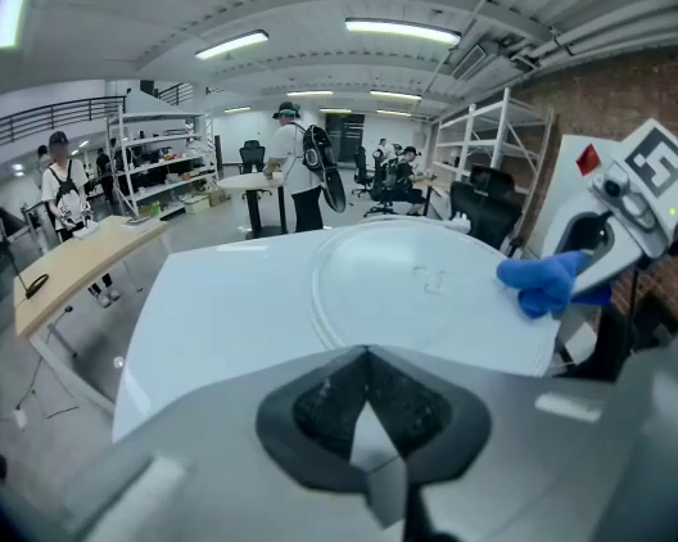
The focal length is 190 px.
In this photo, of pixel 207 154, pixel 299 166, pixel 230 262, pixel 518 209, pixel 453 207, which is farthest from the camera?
pixel 207 154

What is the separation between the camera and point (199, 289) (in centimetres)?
17.7

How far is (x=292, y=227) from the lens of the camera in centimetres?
262.7

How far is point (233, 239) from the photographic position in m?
2.377

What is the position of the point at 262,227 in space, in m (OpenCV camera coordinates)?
(-1.087, -0.593, 2.602)

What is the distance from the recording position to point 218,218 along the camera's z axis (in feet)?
9.545

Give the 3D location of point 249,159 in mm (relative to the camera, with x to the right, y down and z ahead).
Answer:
(-1740, -2064, 3160)

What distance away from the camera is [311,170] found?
1.599 metres

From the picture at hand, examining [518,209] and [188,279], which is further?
[518,209]

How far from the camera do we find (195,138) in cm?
286.4

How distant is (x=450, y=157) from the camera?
3.023 meters

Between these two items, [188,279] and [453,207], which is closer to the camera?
[188,279]

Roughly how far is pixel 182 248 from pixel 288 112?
204.7 cm

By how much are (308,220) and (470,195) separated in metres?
1.469

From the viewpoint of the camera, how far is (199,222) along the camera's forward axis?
2755 millimetres

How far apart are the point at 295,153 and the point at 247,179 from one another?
0.784 metres

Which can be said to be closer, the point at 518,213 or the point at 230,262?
the point at 230,262

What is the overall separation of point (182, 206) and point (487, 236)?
14.682ft

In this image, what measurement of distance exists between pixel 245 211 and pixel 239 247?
349.5 centimetres

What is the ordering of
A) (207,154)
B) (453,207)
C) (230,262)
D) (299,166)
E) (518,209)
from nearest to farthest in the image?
(230,262) → (518,209) → (453,207) → (299,166) → (207,154)

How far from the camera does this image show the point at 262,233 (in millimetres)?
2463

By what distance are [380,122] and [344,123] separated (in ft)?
3.218

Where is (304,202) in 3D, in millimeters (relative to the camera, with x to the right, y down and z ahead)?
(-340, -667, 1796)
